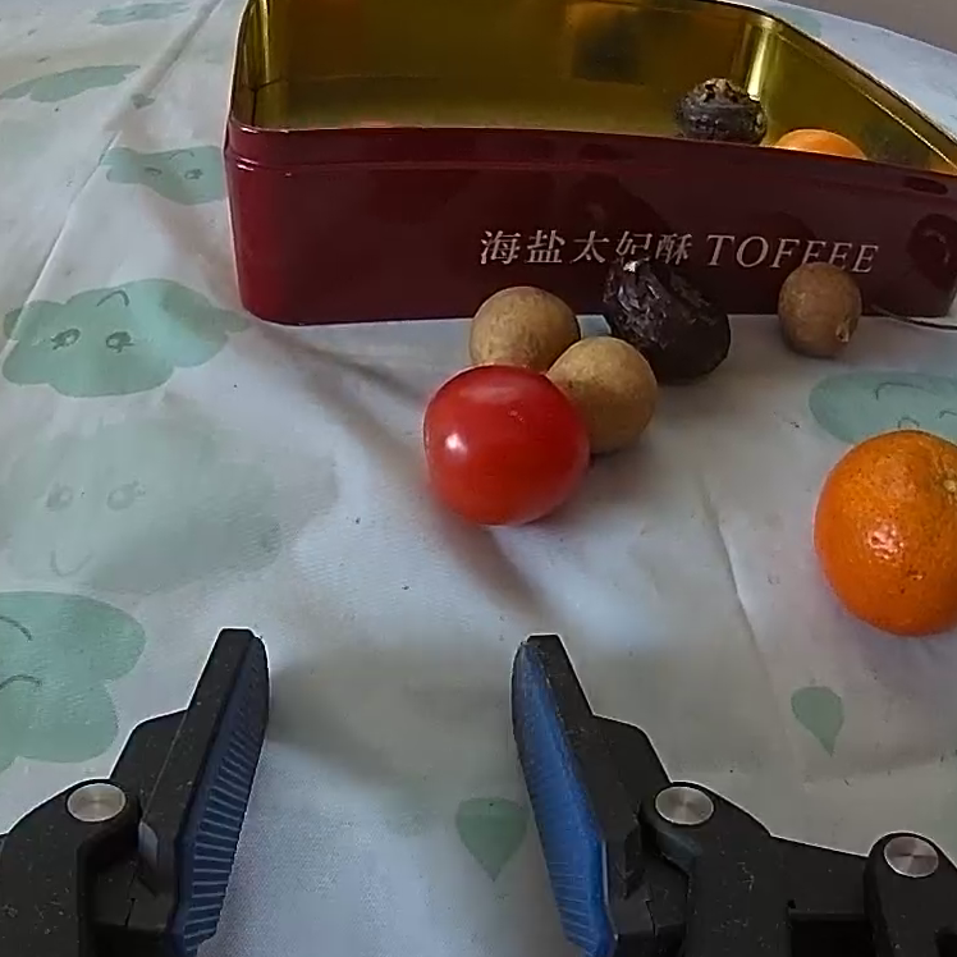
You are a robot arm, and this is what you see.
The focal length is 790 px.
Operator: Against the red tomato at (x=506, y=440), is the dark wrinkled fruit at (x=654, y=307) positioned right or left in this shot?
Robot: right
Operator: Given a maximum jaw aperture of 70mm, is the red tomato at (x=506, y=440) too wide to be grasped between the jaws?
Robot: No.
